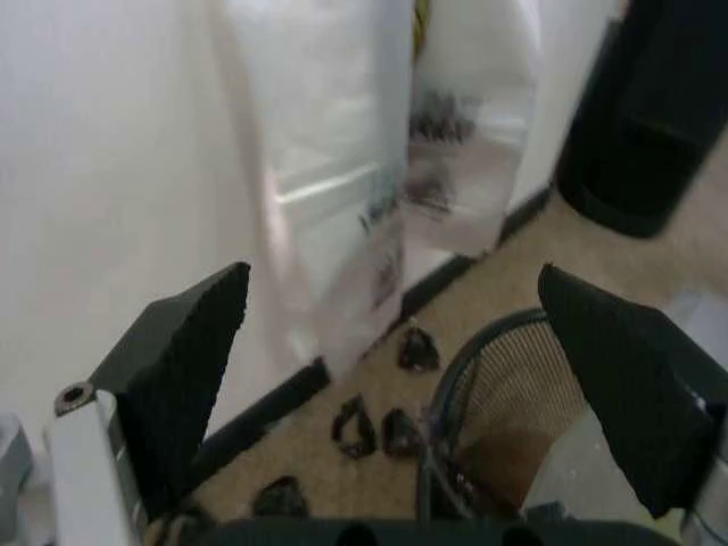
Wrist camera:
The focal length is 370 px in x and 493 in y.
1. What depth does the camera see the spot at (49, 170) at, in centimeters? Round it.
18 cm.
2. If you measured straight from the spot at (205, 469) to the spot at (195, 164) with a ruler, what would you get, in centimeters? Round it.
31 cm.
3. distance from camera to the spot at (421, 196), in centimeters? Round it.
38 cm.
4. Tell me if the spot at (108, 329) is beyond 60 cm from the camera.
No.
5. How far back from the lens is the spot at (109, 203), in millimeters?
199 mm.
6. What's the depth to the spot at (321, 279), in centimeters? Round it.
27 cm.
